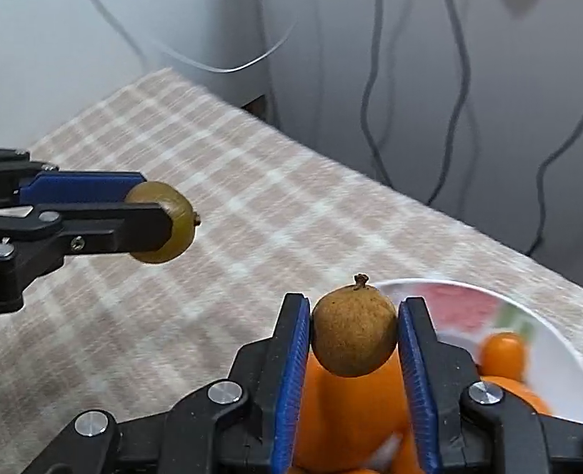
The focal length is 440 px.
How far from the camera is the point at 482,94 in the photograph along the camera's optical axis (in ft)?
1.30

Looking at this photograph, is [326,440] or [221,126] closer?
[326,440]

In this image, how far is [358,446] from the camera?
6.09 inches

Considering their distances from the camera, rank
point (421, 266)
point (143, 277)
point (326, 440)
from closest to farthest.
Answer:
point (326, 440) < point (421, 266) < point (143, 277)

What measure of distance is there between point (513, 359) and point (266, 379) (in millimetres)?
145

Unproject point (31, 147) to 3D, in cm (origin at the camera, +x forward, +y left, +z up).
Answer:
(41.7, 29.0, 8.9)

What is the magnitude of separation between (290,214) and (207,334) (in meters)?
0.10

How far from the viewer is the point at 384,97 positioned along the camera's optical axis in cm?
49.9

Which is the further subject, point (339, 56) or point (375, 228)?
point (339, 56)

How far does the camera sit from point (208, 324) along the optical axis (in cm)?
26.2

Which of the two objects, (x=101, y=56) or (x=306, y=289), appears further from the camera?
(x=101, y=56)

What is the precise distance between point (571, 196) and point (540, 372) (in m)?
0.28

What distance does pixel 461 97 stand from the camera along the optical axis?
0.42m

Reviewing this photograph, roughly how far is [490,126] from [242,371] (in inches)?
16.26

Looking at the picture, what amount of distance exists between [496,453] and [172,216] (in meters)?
0.14

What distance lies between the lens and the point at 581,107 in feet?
1.05

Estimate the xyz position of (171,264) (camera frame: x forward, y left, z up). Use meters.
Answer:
(0.295, 0.082, -0.019)

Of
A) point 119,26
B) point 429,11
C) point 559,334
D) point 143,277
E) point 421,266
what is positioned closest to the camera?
point 559,334

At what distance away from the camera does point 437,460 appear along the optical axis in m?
0.07

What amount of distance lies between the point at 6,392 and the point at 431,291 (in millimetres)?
277

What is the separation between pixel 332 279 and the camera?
10.71 inches

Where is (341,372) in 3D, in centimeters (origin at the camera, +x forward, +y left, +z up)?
(12.0, -1.3, -3.9)

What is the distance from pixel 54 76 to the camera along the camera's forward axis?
1.346ft
